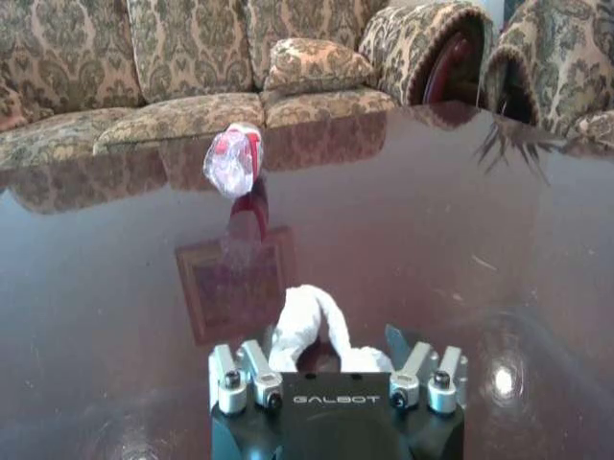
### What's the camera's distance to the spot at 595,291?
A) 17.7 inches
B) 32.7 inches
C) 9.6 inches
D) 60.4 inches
C

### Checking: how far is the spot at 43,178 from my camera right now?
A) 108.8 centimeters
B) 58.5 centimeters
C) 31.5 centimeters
B

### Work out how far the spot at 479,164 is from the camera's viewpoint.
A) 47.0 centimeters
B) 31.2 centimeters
A

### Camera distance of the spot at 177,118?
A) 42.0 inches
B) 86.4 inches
A

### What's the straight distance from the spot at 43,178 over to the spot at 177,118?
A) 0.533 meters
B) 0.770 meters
A

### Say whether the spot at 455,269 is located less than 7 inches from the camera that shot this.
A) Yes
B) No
B

